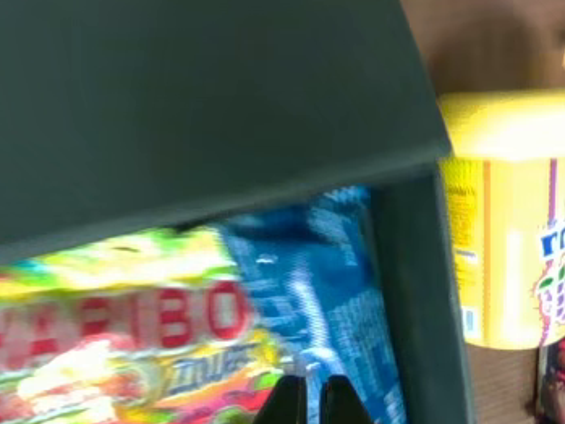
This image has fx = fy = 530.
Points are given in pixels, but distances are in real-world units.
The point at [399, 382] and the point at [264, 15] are 14.4 centimeters apart.
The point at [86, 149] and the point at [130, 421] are 12.0 centimeters apart.
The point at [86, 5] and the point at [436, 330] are 14.3 centimeters apart.
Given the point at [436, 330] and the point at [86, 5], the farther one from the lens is the point at [436, 330].
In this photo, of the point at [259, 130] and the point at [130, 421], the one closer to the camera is the point at [259, 130].
